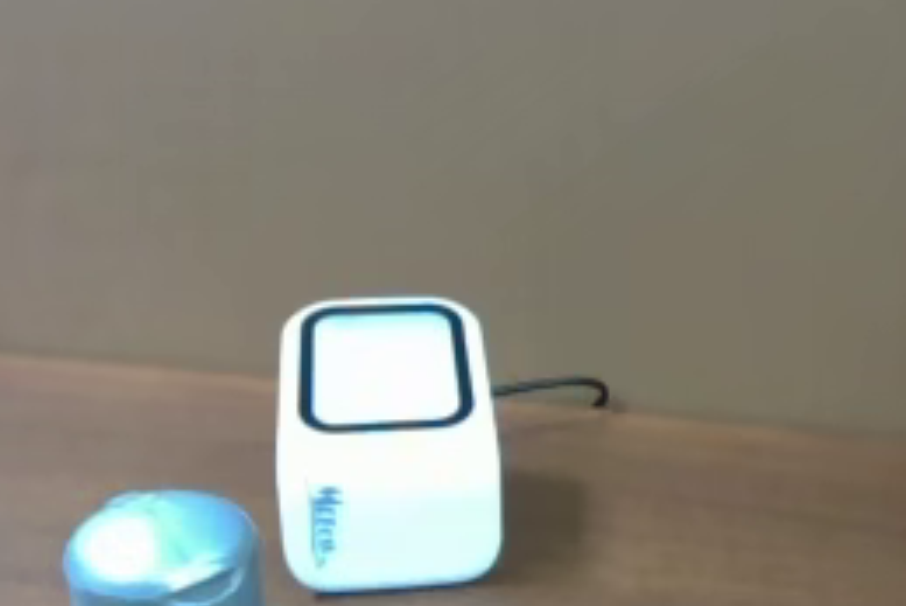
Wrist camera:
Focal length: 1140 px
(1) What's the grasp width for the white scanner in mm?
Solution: 87mm
